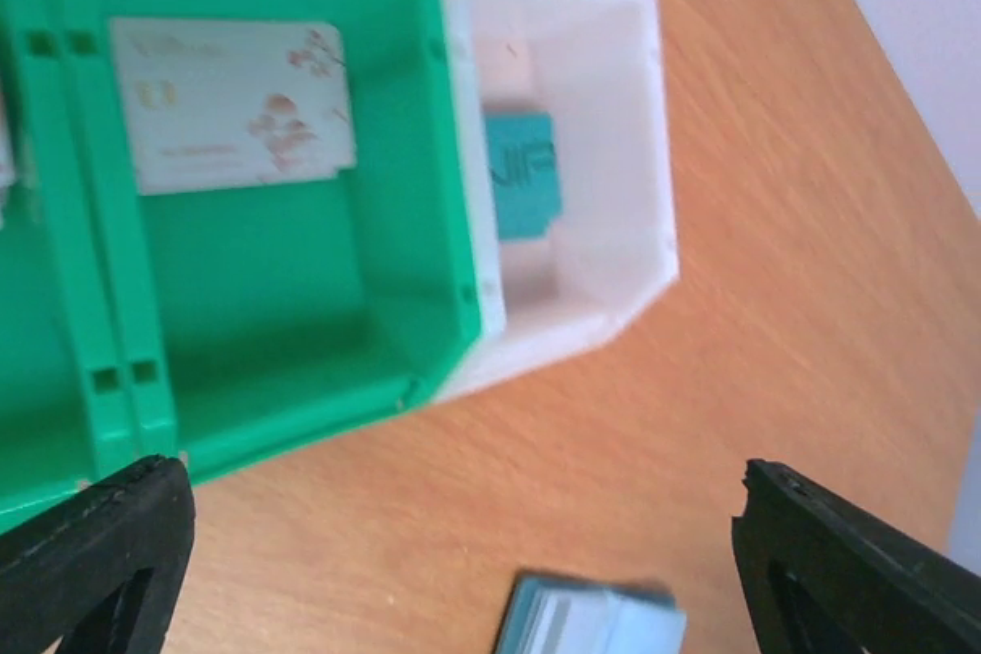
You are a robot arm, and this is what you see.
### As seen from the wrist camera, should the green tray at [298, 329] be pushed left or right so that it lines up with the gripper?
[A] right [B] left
A

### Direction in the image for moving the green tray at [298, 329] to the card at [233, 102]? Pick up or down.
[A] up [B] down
A

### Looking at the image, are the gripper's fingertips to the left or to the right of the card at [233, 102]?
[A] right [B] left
A

